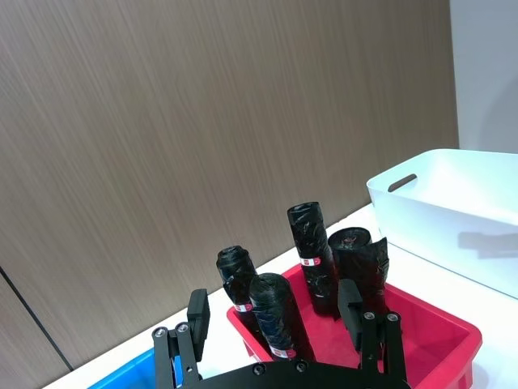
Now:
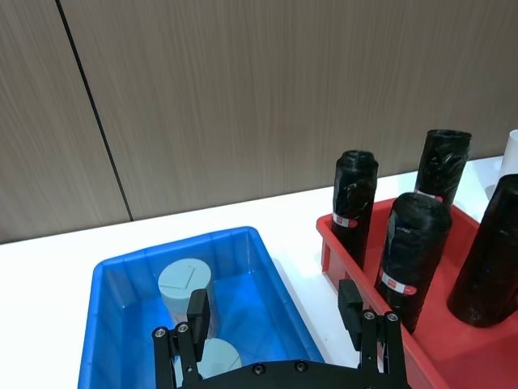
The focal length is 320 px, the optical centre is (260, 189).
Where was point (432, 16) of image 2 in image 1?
[276, 117]
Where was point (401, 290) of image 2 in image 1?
[286, 355]
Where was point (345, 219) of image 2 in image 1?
[241, 305]
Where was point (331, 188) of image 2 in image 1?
hidden
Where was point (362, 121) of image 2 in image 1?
[256, 208]
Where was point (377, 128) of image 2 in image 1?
[272, 209]
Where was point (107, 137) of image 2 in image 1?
[27, 300]
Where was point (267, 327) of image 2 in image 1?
out of view
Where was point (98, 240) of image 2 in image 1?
out of view
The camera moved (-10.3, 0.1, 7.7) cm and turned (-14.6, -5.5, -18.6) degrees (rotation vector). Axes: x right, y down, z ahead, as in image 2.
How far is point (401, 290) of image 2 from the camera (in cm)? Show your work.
In image 1: (286, 355)
Lens distortion: small
Corrected for the turn = (286, 355) rotated by (14.6, 5.5, 18.6) degrees = (276, 268)
Parallax in x = 276 - 401 = -125 px
Pixels from centre = 276 - 260 = 16 px
Depth = (focal length * move right - pixels from centre * move ahead) / parallax = (320 * (-10.3) - 16 * 7.7) / (-125) = (-3296 - 123.2) / (-125) = -3419.2 / (-125) = 27.4 cm
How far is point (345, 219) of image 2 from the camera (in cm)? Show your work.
In image 1: (241, 305)
Lens distortion: small
Corrected for the turn = (241, 305) rotated by (14.6, 5.5, 18.6) degrees = (250, 213)
Parallax in x = 250 - 345 = -95 px
Pixels from centre = 250 - 260 = -10 px
Depth = (focal length * move right - pixels from centre * move ahead) / parallax = (320 * (-10.3) - (-10) * 7.7) / (-95) = (-3296 - (-77)) / (-95) = -3219 / (-95) = 33.9 cm
